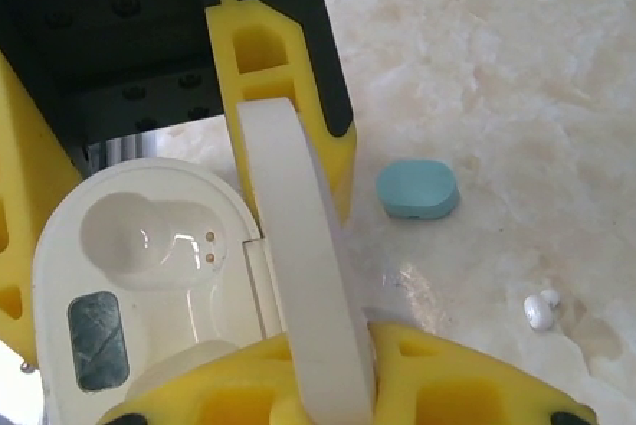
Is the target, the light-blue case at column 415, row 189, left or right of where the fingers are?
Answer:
Right
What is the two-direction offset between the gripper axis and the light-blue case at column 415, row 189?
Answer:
63 millimeters to the right, then 139 millimeters down
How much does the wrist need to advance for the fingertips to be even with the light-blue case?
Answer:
287 millimeters
